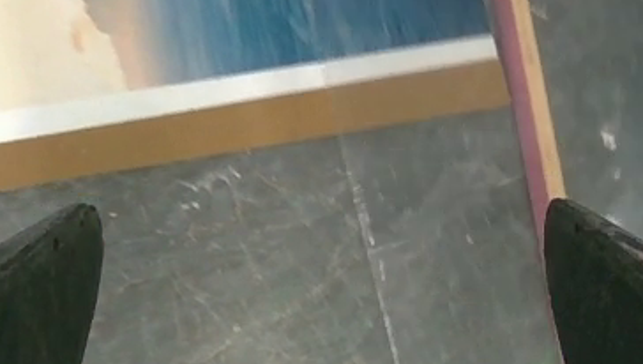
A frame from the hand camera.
Of the two, the point at (x=251, y=234) and the point at (x=582, y=242), the farther is the point at (x=251, y=234).
In the depth comparison of the point at (x=308, y=0) and the point at (x=83, y=329), the closer one is the point at (x=83, y=329).
Measured from the camera, the point at (x=212, y=66) is 0.46 metres away.
Along the camera's viewing axis, the point at (x=430, y=209) is 0.51 metres out.
Straight-line distance, the point at (x=251, y=234) to the point at (x=352, y=151): 0.09 metres.
From the look of it, the point at (x=352, y=151) is 0.49 metres from the camera.
From the point at (x=430, y=209) to the point at (x=83, y=329) it is 0.39 metres.
